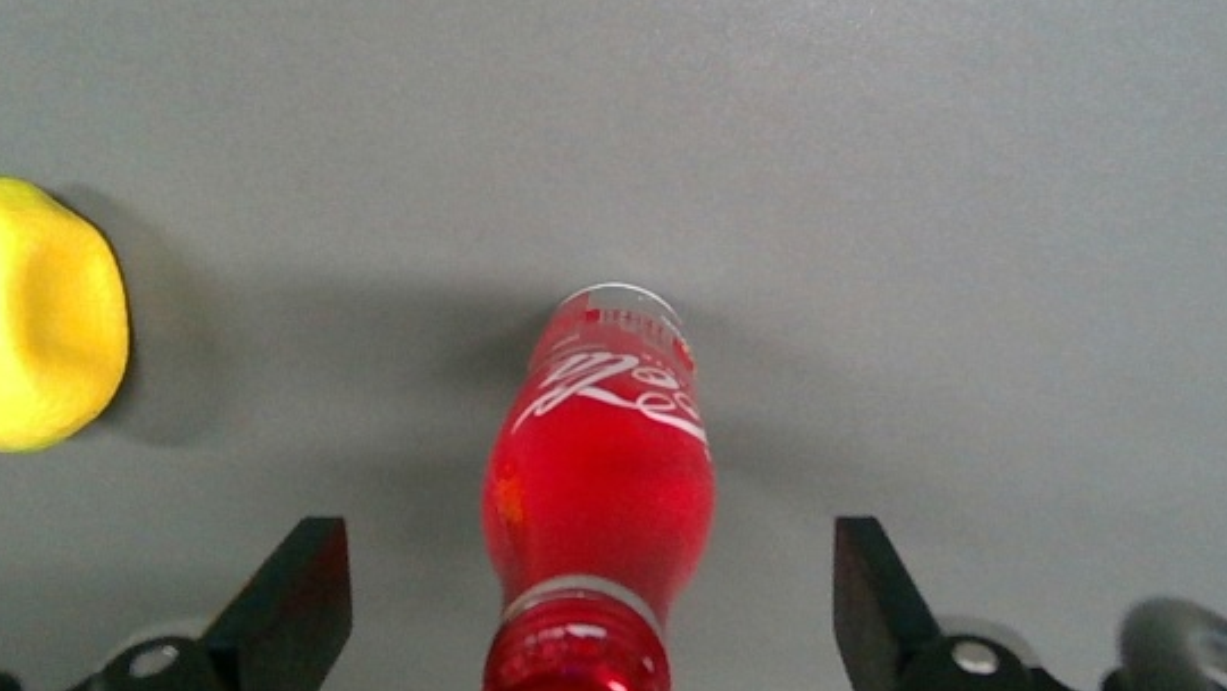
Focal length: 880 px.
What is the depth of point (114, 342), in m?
0.281
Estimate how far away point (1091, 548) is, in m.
0.310
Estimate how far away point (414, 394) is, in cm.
29.8
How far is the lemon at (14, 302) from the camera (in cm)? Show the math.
Actual size ≈ 8.2 cm
Opposite edges: (14, 178), (14, 451)
Size in the image = 451 - 178 = 273 px
Depth = focal length × actual size / size in the image = 880 × 8.2 / 273 = 26.4 cm
